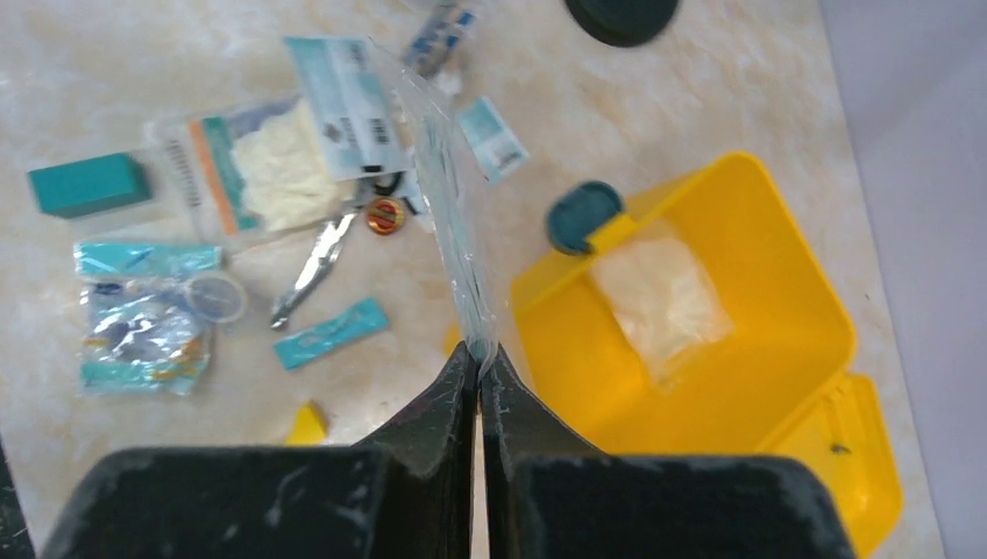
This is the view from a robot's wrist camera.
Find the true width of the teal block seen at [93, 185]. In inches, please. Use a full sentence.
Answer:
Edge to edge, the teal block seen at [93, 185] spans 1.2 in.
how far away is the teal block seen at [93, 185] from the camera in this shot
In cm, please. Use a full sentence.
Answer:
Looking through the camera, the teal block seen at [93, 185] is about 29.4 cm away.
